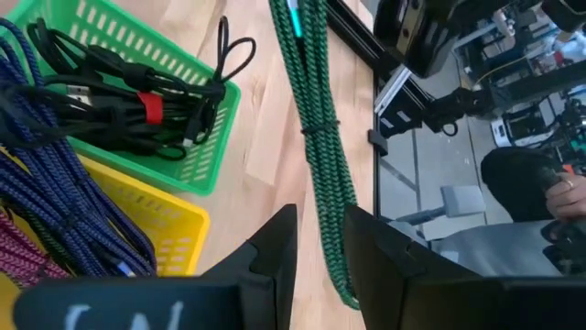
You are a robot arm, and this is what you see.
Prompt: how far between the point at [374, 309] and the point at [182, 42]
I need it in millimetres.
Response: about 329 millimetres

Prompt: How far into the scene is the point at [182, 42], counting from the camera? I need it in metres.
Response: about 0.32 metres

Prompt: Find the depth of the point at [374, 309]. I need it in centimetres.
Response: about 8 centimetres

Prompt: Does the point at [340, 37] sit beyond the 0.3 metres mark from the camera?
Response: yep

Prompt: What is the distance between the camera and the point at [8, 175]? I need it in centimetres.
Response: about 14 centimetres

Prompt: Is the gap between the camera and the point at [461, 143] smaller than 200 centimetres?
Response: nope

